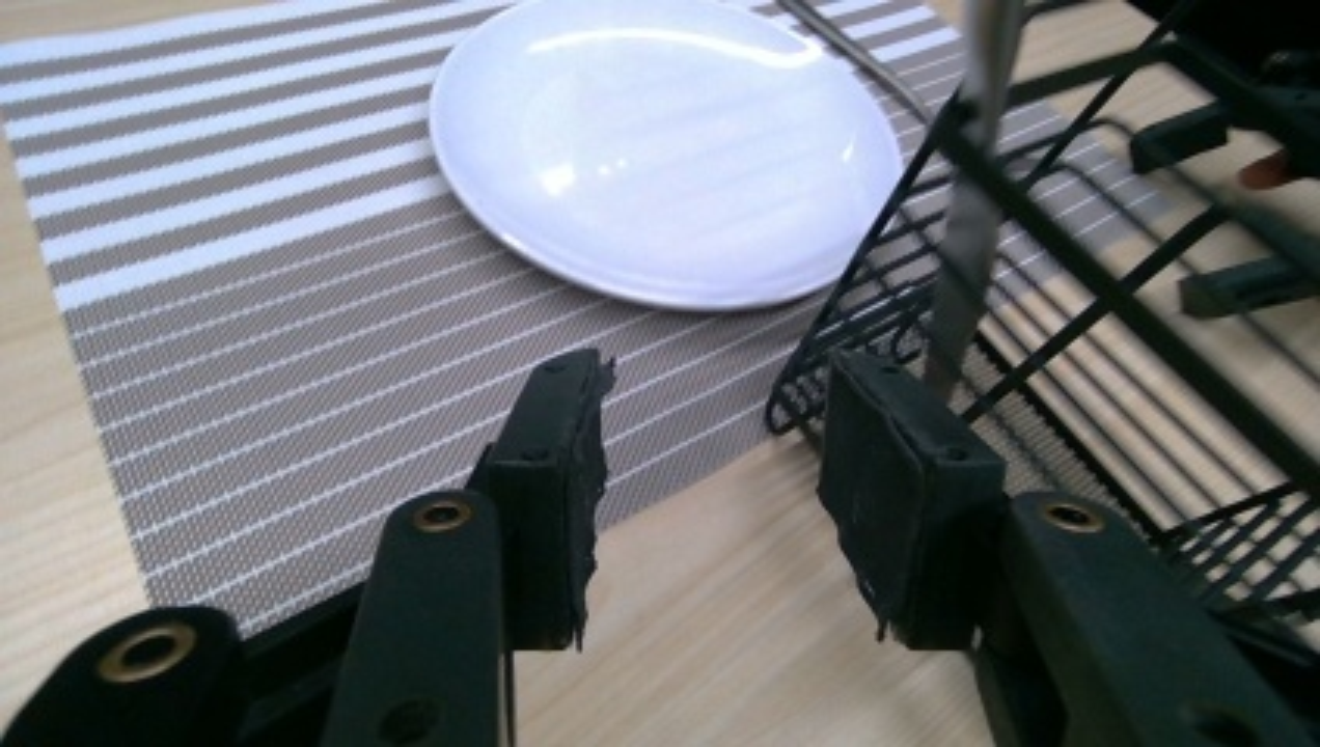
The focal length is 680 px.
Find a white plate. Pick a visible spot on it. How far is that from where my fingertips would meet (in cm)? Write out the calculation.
Where the fingertips would meet: pixel (717, 418), depth ≈ 11.4 cm
White plate: pixel (667, 147), depth ≈ 29.6 cm
Ahead = object depth − fingertip depth = 29.6 − 11.4 = 18.2 cm
Right of the fingertips ≈ -0.6 cm
Down from the fingertips ≈ -10.7 cm
Distance = √(ahead² + right² + down²) = √(18.2² + (-0.6)² + (-10.7)²) = 21.1 cm
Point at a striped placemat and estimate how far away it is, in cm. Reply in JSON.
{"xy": [312, 328], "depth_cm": 23.0}
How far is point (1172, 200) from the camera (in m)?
0.340
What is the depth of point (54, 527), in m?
0.187
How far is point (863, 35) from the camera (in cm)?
37.7
